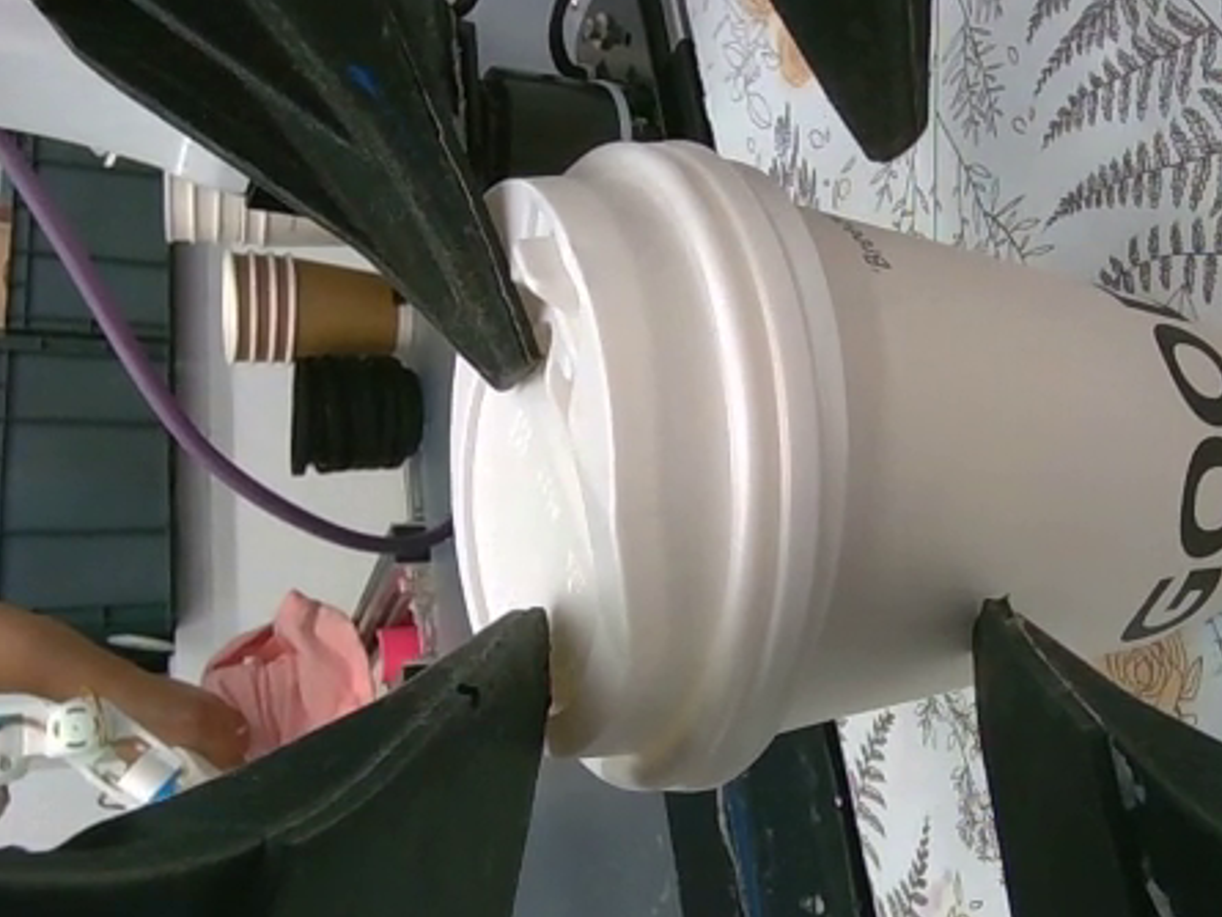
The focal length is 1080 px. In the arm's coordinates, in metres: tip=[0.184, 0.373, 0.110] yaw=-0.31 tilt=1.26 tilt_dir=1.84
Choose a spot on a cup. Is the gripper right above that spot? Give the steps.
Cup: at (803, 435)
Where the gripper would land: (1179, 616)
Offset right in the image ≈ 0.031 m (as if seen from straight overhead; perspective puts the point's pixel left of the landing spot)
Offset up in the image ≈ 0.024 m
Image right, in the arm's axes = (cos(yaw), sin(yaw)) = (cos(-0.31), sin(-0.31)) = (0.952, -0.305)
Image up, in the arm's axes = (-sin(yaw), cos(yaw)) = (0.305, 0.952)
Move = offset right × image right + offset up × image up = 0.031 × (0.952, -0.305) + 0.024 × (0.305, 0.952) = (0.037, 0.013) m
New position = tip + move = (0.184, 0.373) + (0.037, 0.013) = (0.221, 0.386) m
Distance to move = √(0.037² + 0.013²) = 0.039 m
Lined up (within 0.02 m)? 0.039 ≥ 0.02, so no
